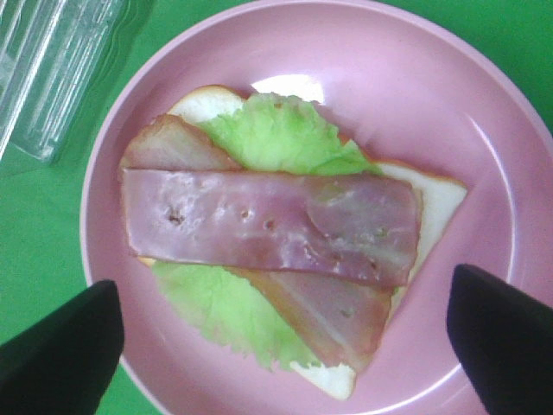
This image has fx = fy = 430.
the plate at (403, 86) relative offset (hand frame)	Right by 2.2 inches, then up by 1.9 inches, then forward by 3.5 inches
